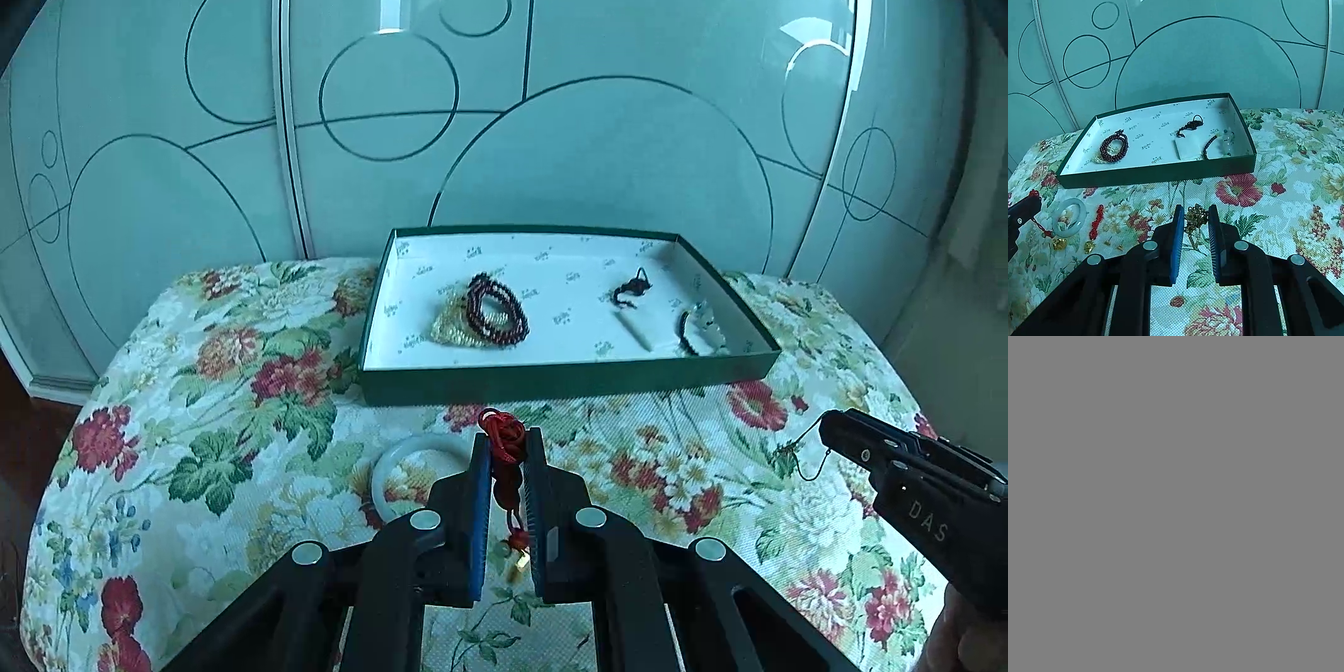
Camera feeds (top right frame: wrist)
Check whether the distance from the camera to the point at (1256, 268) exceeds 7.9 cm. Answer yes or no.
no
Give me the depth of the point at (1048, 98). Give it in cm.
44.3 cm
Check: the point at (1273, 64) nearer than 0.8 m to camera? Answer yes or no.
yes
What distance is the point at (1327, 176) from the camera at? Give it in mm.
208 mm
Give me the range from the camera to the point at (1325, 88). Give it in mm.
333 mm
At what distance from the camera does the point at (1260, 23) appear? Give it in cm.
26.9 cm
